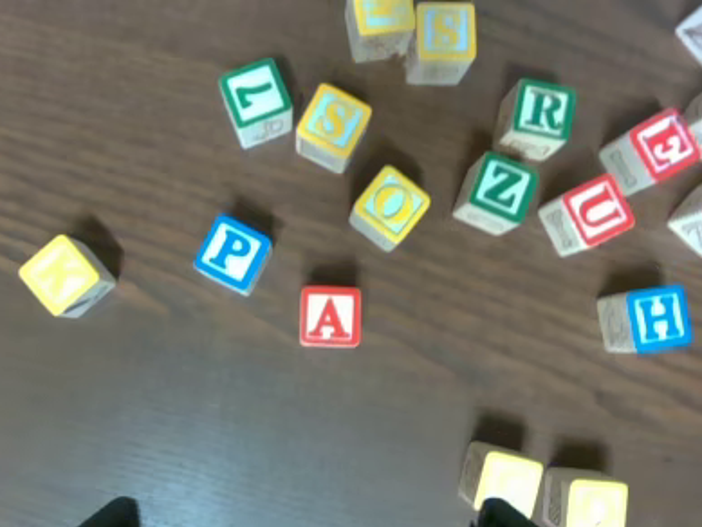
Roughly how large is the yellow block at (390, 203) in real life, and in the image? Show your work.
Physical size ≈ 3.0 cm
Endpoints: (368, 186), (415, 223)
Size in pixels = √((415 − 368)² + (223 − 186)²) = 60 px
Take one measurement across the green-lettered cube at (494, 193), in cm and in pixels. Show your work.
Physical size ≈ 3.4 cm
Endpoints: (464, 181), (527, 207)
Size in pixels = √((527 − 464)² + (207 − 181)²) = 68 px
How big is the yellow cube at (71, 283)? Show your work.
Physical size ≈ 3.7 cm
Endpoints: (41, 248), (91, 306)
Size in pixels = √((91 − 41)² + (306 − 248)²) = 77 px
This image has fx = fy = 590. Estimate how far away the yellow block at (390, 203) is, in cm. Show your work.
Distance = focal length × physical size / size in pixels = 590 × 3.0 / 60 = 29.5 cm
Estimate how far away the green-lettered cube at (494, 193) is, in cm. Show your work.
Distance = focal length × physical size / size in pixels = 590 × 3.4 / 68 = 29.5 cm
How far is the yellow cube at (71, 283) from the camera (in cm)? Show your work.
Distance = focal length × physical size / size in pixels = 590 × 3.7 / 77 = 28.4 cm
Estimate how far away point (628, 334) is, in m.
0.30
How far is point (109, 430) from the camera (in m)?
0.32
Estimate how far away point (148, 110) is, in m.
0.32
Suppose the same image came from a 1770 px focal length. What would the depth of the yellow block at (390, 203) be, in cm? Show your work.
Distance = focal length × physical size / size in pixels = 1770 × 3.0 / 60 = 88.5 cm
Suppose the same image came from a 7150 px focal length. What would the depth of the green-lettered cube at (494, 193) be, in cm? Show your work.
Distance = focal length × physical size / size in pixels = 7150 × 3.4 / 68 = 357.5 cm
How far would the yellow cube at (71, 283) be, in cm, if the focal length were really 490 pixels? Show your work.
Distance = focal length × physical size / size in pixels = 490 × 3.7 / 77 = 23.5 cm
